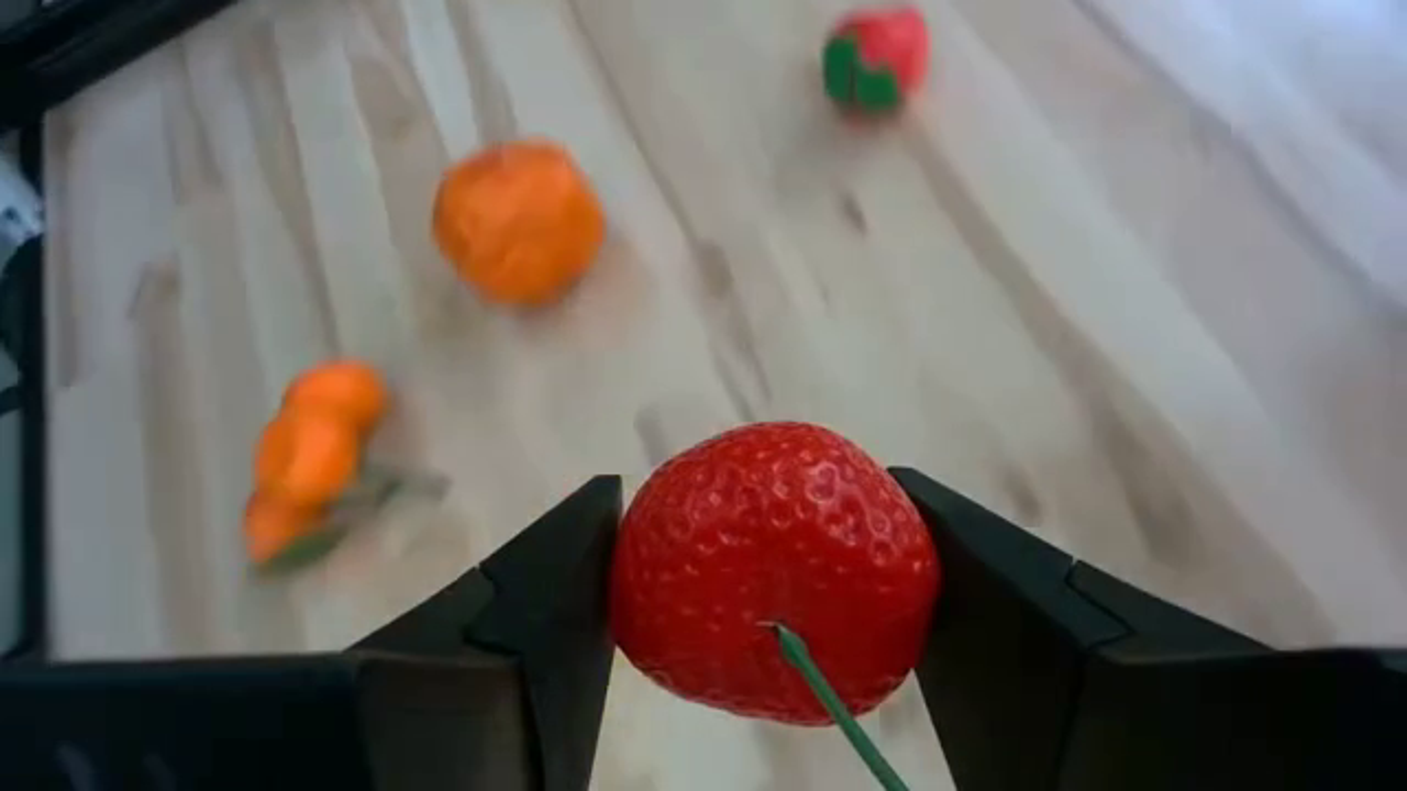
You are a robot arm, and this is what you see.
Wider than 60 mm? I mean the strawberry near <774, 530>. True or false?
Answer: false
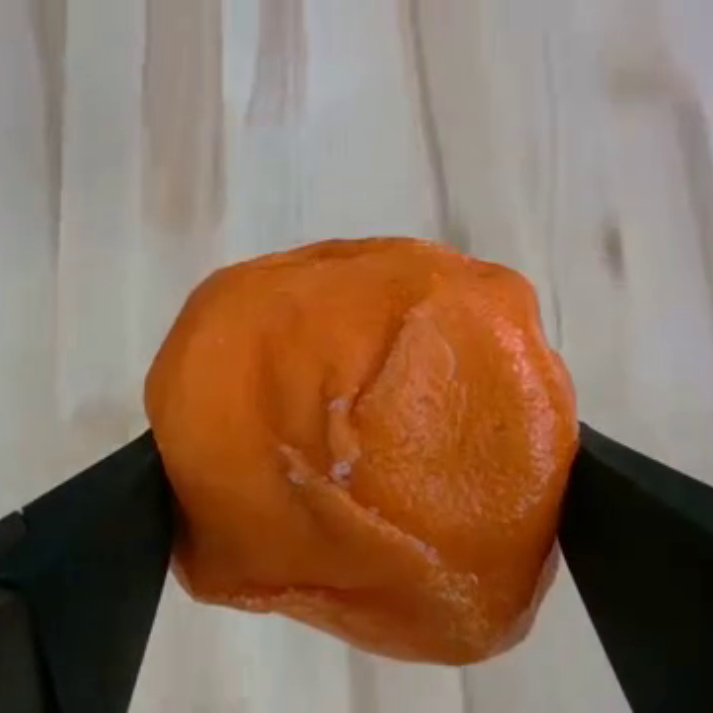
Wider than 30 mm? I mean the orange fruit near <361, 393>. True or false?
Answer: true
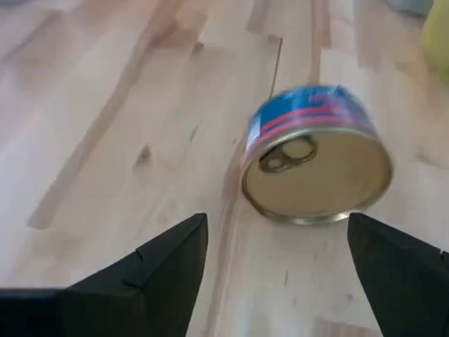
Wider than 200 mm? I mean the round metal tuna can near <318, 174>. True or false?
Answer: false
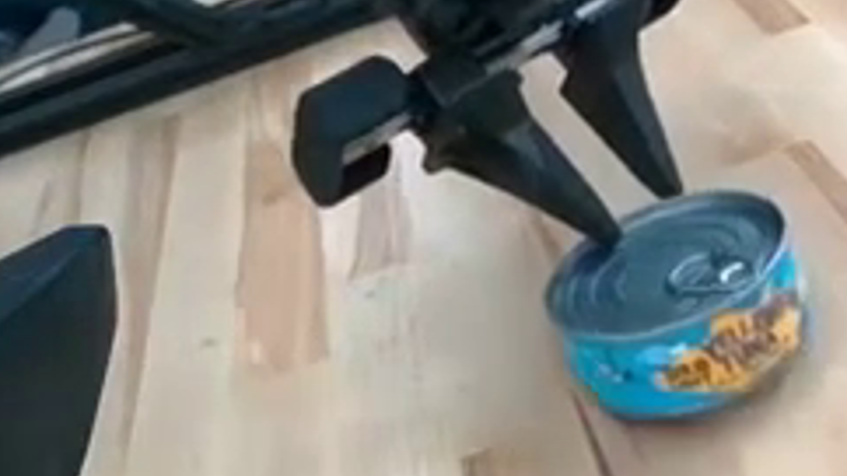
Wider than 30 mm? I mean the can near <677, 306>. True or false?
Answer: true
